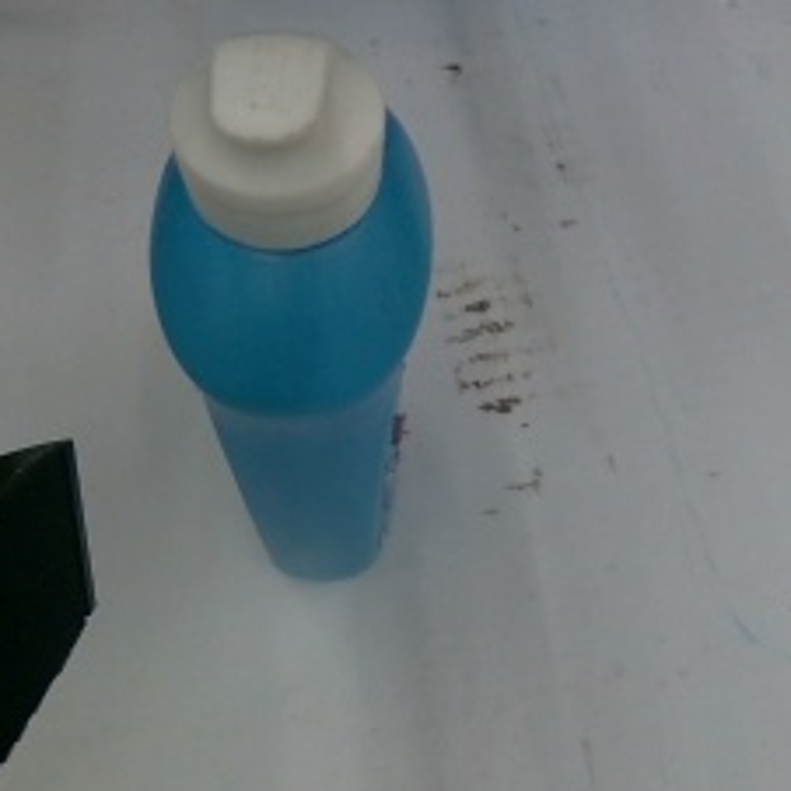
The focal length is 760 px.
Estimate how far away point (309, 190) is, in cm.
10.8
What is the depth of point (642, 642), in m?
0.27
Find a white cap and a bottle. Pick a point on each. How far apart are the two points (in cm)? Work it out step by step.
White cap: at (281, 110), depth ≈ 10.1 cm
Bottle: at (292, 239), depth ≈ 11.7 cm
Offset across the image ≈ 1.4 cm
Depth offset = 11.7 - 10.1 = 1.6 cm
Total distance = √(offset across the image² + depth offset²) = √(1.4² + 1.6²) = 2.1 cm
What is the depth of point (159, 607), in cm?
27.0
